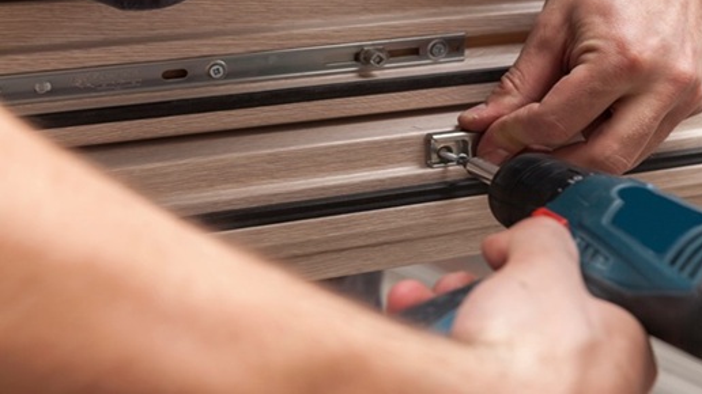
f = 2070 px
Comparing how far the drill bit and the cordless drill are from the camera, the nearer is the cordless drill.
